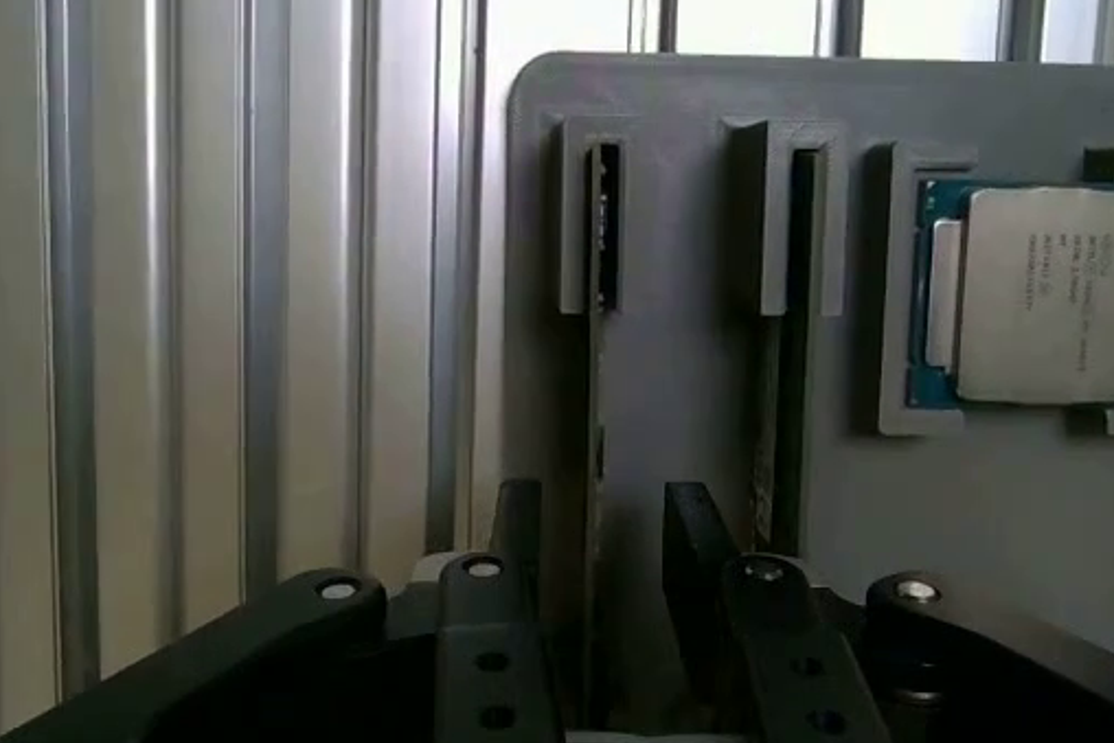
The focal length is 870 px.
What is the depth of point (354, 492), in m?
0.187
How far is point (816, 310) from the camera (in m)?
0.154
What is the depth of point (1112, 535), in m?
0.187
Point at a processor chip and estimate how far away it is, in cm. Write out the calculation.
Pixel: (1058, 259)
Opposite edges: (1047, 401), (1062, 187)
Span in the image = √((1062 − 1047)² + (401 − 187)²) = 215 px
Real span ≈ 4.2 cm
Depth = focal length × real span ÷ span in the image = 870 × 4.2 ÷ 215 = 17.0 cm
